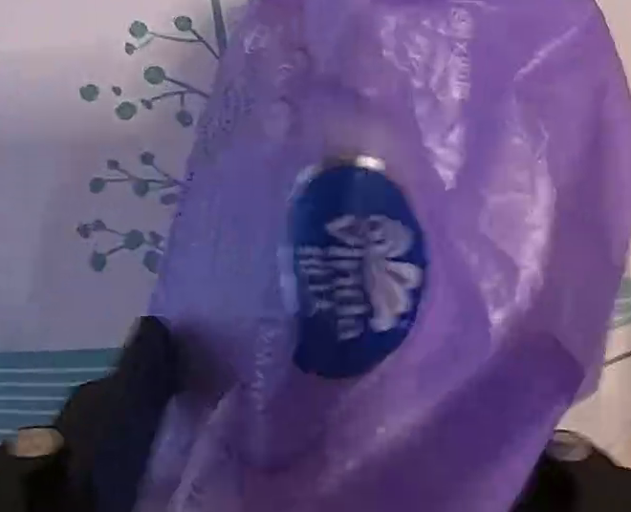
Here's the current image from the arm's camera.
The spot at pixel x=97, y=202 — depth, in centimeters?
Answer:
14.3 cm
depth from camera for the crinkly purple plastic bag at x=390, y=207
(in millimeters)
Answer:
84 mm
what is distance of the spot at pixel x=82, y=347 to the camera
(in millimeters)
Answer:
140 mm
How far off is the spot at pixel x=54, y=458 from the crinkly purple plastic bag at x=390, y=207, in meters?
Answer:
0.062 m
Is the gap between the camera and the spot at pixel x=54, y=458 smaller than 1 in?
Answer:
no
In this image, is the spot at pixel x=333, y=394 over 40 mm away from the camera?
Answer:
yes
